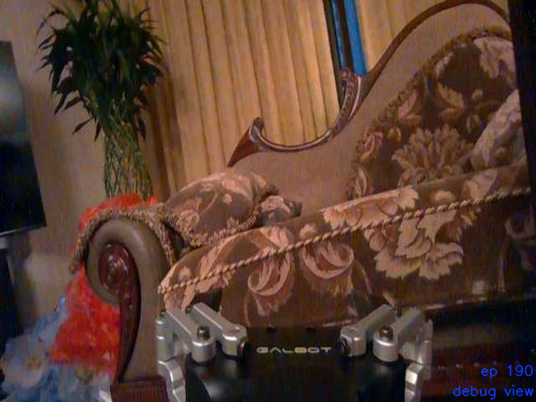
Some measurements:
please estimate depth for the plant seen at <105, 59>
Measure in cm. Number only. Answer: 177
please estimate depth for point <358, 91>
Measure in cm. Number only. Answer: 160
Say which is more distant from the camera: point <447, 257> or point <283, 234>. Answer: point <283, 234>
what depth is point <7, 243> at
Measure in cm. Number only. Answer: 187
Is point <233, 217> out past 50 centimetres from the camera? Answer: yes
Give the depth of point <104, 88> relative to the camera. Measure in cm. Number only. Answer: 182
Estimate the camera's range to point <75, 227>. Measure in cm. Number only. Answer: 216
